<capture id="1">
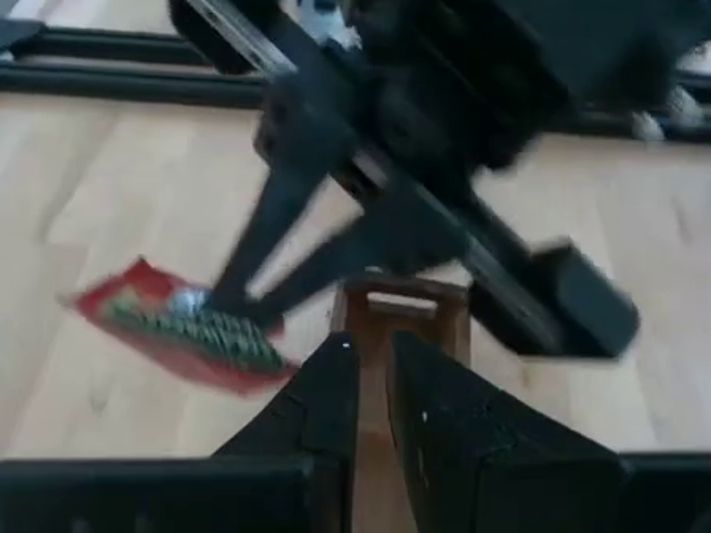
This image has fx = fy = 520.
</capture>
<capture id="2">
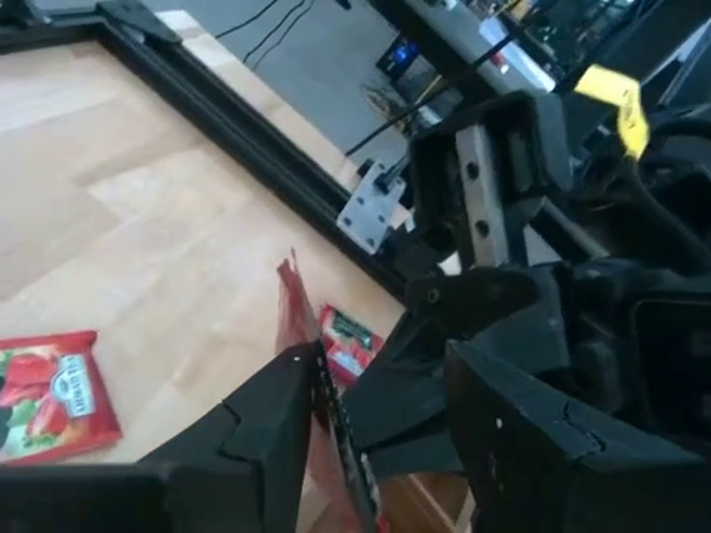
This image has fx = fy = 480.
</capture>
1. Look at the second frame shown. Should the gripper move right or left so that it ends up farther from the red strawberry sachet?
right
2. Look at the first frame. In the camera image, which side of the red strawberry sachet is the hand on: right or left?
right
